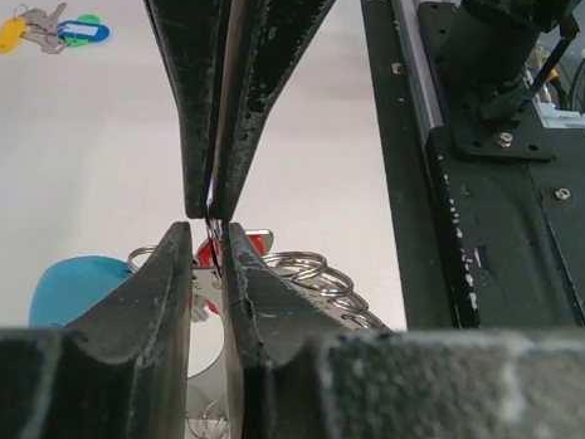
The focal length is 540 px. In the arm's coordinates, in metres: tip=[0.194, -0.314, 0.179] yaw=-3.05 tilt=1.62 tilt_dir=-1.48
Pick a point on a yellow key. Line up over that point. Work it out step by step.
Yellow key: at (6, 33)
Spot straight below the gripper: (205, 234)
Offset right in the picture ≈ -0.192 m
Offset up in the picture ≈ 0.346 m
Picture right, in the arm's axes = (cos(yaw), sin(yaw)) = (cos(-3.05), sin(-3.05)) = (-0.996, -0.091)
Picture up, in the arm's axes = (-sin(yaw), cos(yaw)) = (0.091, -0.996)
Move = offset right · picture right + offset up · picture up = -0.192 · (-0.996, -0.091) + 0.346 · (0.091, -0.996) = (0.223, -0.327) m
New position = tip + move = (0.194, -0.314) + (0.223, -0.327) = (0.417, -0.641) m
Distance to move = √(0.223² + (-0.327)²) = 0.396 m
Lined up already (within 0.02 m)? 0.396 ≥ 0.02, so no
